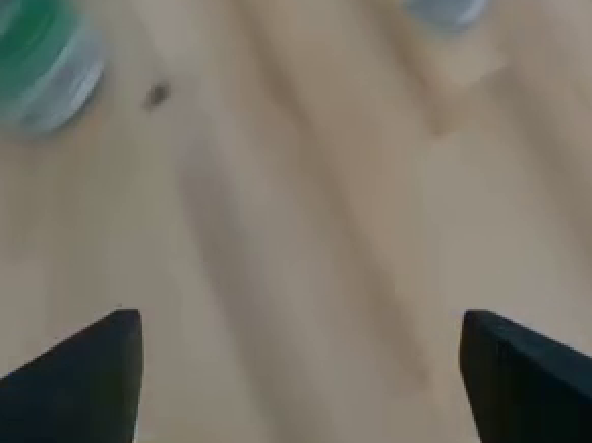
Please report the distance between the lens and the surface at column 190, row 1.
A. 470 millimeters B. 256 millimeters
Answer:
A
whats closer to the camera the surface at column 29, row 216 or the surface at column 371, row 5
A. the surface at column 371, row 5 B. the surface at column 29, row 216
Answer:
B
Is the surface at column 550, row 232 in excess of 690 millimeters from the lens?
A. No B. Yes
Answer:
A
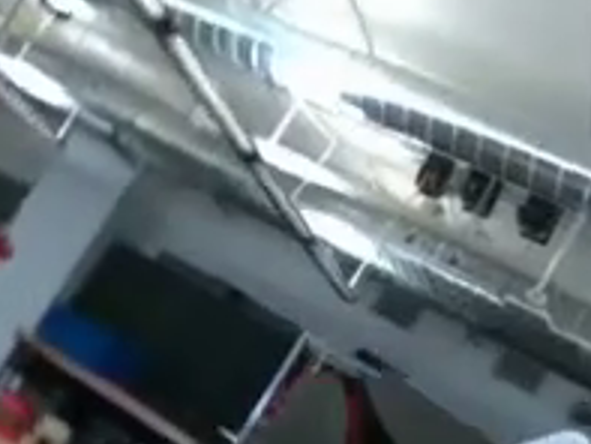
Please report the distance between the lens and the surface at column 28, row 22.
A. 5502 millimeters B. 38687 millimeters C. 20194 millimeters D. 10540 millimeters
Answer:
A
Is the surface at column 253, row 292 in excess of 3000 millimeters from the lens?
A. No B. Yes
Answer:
B
